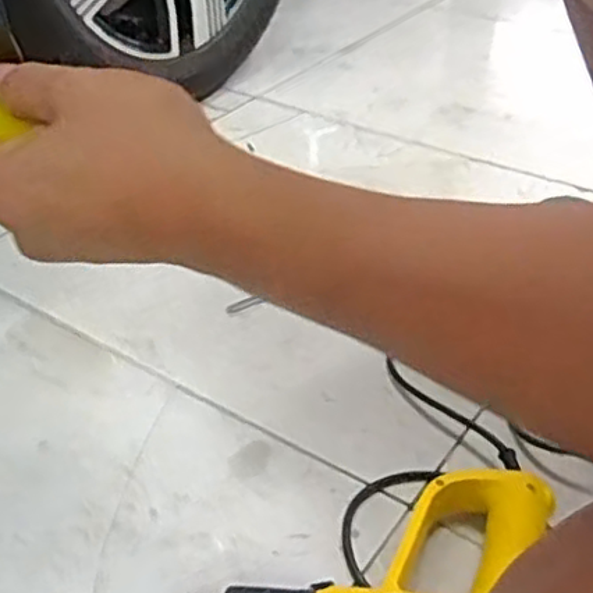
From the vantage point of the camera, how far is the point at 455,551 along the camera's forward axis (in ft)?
1.995

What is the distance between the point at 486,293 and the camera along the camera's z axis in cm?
24.3

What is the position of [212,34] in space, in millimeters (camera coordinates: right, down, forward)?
(-135, -414, 1254)

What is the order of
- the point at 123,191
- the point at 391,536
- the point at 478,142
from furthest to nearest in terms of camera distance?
the point at 478,142
the point at 391,536
the point at 123,191

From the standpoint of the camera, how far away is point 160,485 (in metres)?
0.653

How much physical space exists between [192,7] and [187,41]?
49 millimetres

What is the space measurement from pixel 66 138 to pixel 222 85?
3.624 feet

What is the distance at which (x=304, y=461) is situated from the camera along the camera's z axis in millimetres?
671

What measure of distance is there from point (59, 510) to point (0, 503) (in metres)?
0.049

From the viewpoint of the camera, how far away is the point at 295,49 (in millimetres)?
1525

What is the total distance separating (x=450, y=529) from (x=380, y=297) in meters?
0.422

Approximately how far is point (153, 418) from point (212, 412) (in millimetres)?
54

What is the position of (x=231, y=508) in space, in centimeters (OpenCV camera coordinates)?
(-5.3, 17.2, 63.1)

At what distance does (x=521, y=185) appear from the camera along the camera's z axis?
3.458 ft

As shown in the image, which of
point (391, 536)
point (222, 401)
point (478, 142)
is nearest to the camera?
point (391, 536)

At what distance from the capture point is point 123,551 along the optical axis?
596 mm

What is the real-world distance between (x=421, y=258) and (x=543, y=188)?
33.80 inches

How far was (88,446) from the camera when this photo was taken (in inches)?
27.12

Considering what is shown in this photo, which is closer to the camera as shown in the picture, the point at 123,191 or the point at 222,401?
the point at 123,191

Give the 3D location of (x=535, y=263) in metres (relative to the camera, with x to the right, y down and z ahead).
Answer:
(0.073, -0.010, 0.248)

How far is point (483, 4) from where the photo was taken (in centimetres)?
175.9

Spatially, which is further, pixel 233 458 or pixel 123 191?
pixel 233 458
